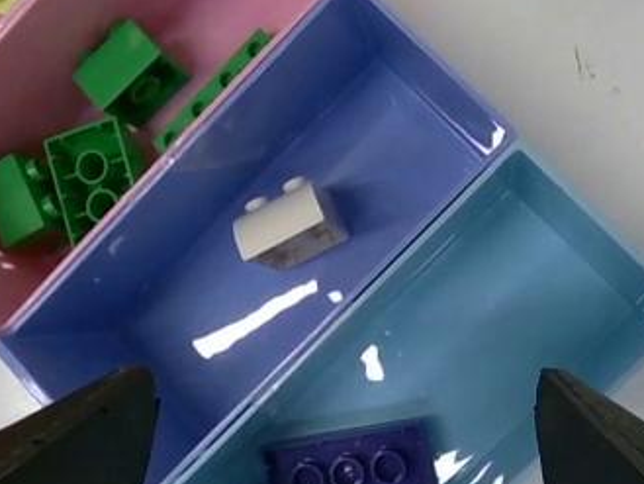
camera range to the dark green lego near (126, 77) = 0.286 m
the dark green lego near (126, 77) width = 0.031 m
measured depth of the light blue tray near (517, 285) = 0.296 m
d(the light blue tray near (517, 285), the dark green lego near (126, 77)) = 0.167 m
